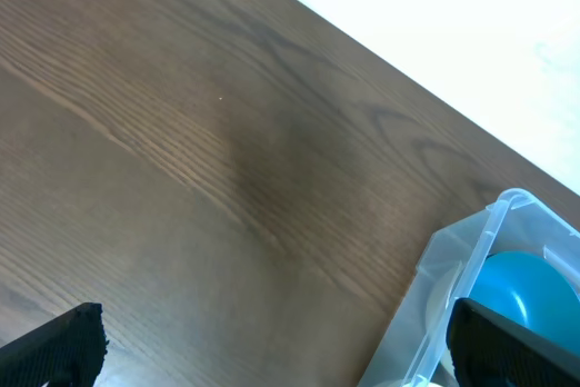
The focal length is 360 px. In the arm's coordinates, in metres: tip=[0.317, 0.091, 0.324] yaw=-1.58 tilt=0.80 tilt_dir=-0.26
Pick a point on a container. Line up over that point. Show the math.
Container: at (517, 225)
Going straight down, the gripper lands at: (192, 309)
Offset right in the picture ≈ 0.349 m
Offset up in the picture ≈ 0.094 m
Picture right, in the arm's axes = (cos(yaw), sin(yaw)) = (cos(-1.58), sin(-1.58)) = (-0.009, -1.000)
Picture up, in the arm's axes = (-sin(yaw), cos(yaw)) = (1.000, -0.009)
Move = offset right × picture right + offset up × picture up = 0.349 × (-0.009, -1.000) + 0.094 × (1.000, -0.009) = (0.091, -0.350) m
New position = tip + move = (0.317, 0.091) + (0.091, -0.350) = (0.408, -0.259) m
Length of the move = √(0.091² + (-0.350)²) = 0.362 m
Lined up already (within 0.02 m)? 0.362 ≥ 0.02, so no
